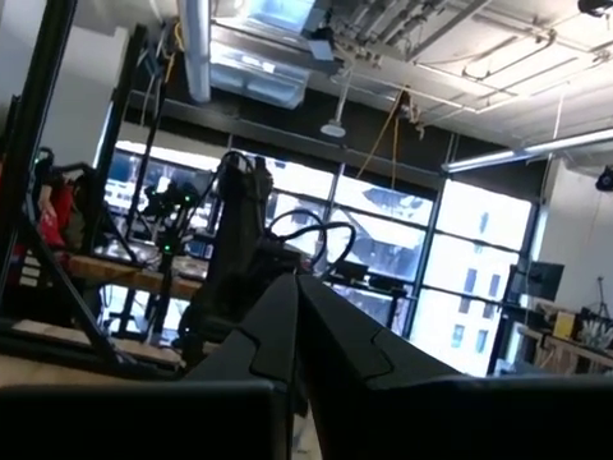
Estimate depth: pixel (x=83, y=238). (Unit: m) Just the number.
1.857
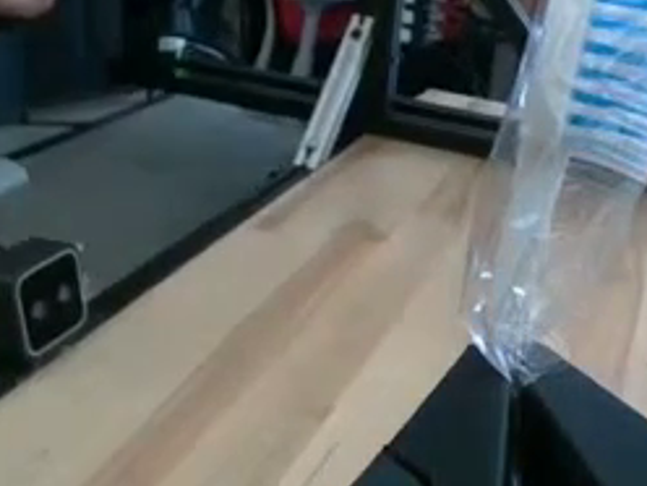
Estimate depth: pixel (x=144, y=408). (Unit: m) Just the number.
0.408
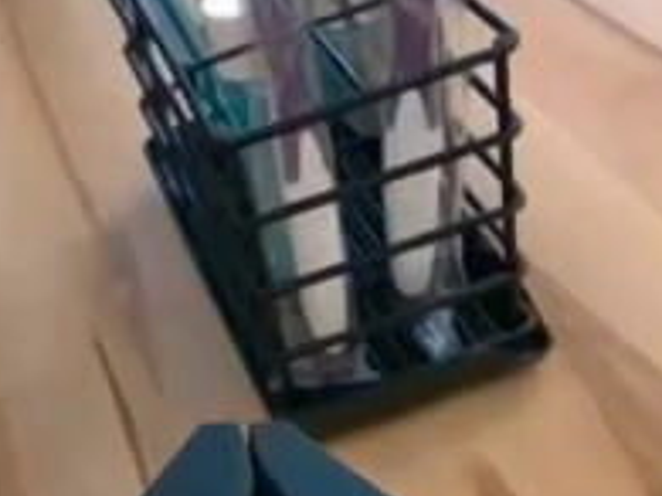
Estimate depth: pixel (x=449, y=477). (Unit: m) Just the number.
0.293
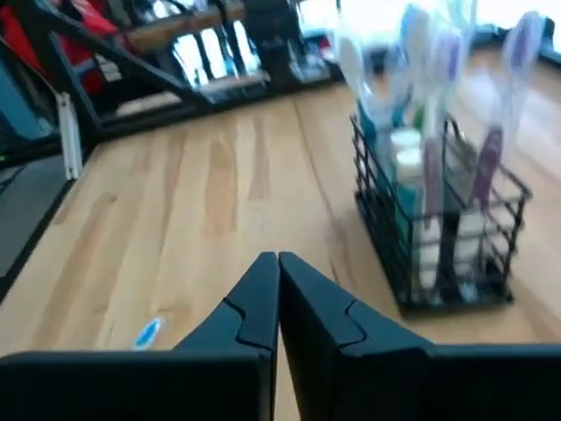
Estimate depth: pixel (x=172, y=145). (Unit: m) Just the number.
0.612
